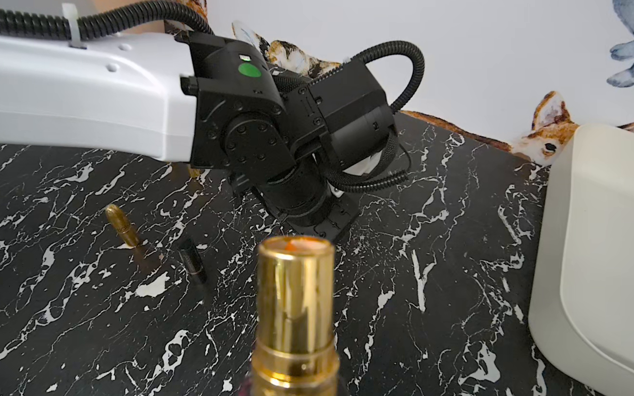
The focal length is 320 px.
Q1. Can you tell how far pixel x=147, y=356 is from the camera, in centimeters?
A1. 34.2cm

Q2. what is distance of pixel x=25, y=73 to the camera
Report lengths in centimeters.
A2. 14.1cm

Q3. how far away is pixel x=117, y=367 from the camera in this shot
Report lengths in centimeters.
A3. 33.3cm

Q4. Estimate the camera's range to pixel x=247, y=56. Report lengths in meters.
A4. 0.219m

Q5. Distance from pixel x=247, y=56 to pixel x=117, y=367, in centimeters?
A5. 33.1cm

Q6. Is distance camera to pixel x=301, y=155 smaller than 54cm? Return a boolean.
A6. True

